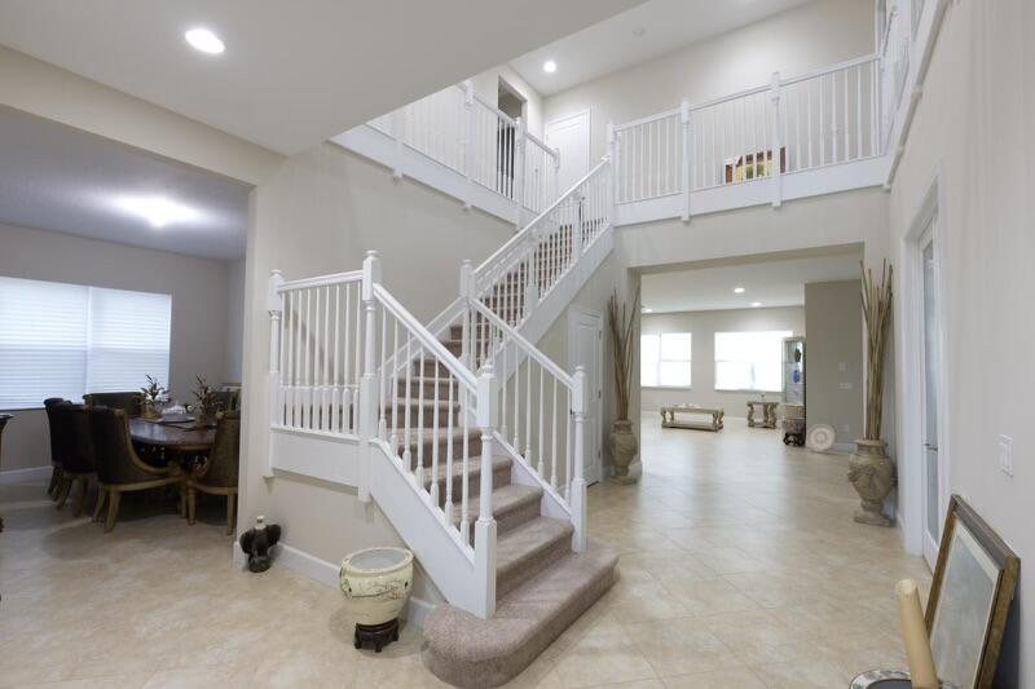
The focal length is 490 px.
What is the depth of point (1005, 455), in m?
1.66
